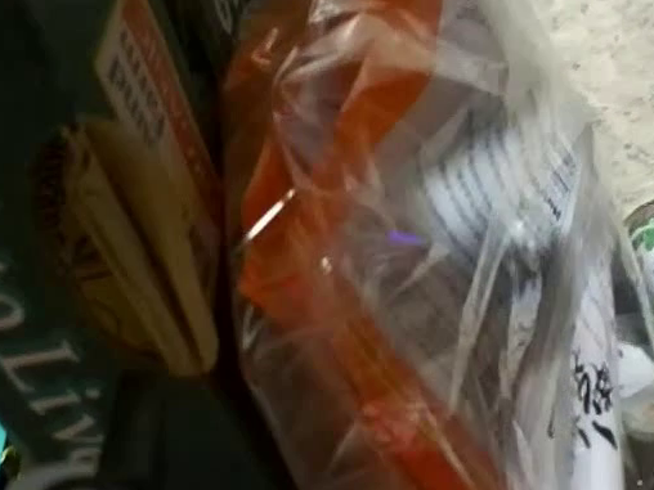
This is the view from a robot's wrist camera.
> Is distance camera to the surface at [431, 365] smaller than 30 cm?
yes
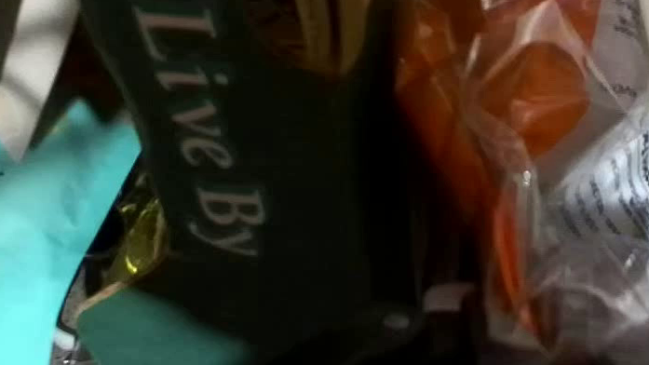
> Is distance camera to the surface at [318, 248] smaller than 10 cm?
no
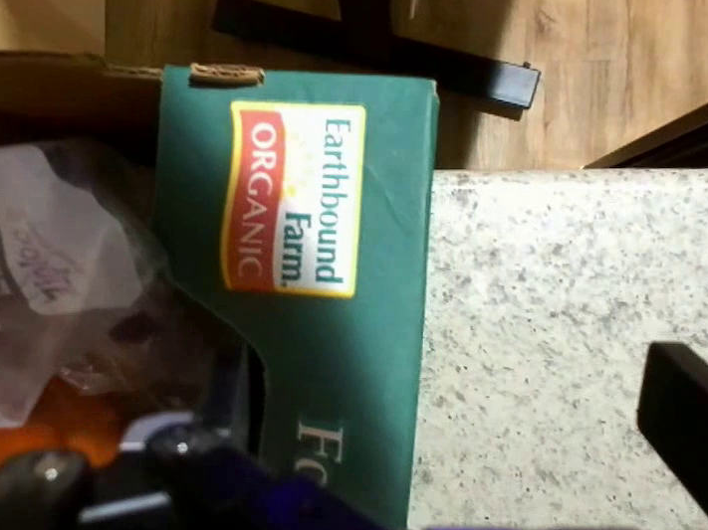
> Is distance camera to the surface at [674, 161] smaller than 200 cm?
yes
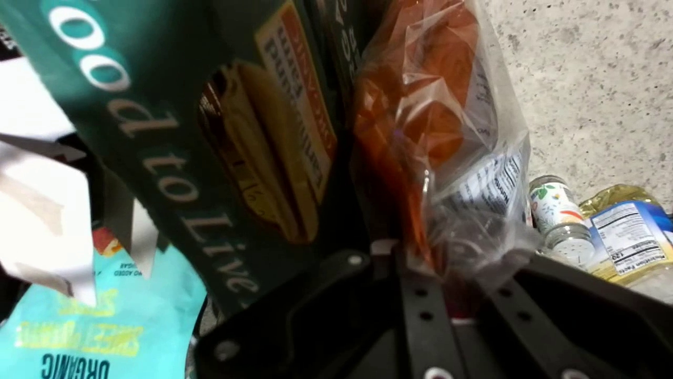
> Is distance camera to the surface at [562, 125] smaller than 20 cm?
no
